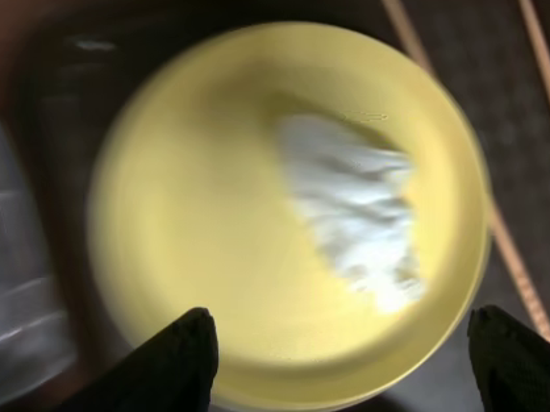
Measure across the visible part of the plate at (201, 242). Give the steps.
Real size ≈ 19.5 cm
Edge pixels: (88, 217), (487, 217)
Size in the image = 487 - 88 = 399 px
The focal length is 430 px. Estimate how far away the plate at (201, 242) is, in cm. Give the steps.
Depth = focal length * real size / size in the image = 430 * 19.5 / 399 = 21.0 cm
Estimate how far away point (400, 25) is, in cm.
22.7
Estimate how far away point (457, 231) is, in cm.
21.7
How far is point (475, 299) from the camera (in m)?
0.226
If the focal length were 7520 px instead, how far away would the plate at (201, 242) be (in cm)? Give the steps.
Depth = focal length * real size / size in the image = 7520 * 19.5 / 399 = 367.5 cm
